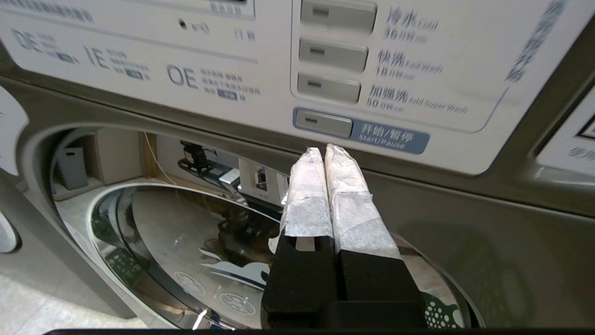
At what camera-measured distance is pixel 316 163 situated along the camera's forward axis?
11.8 centimetres
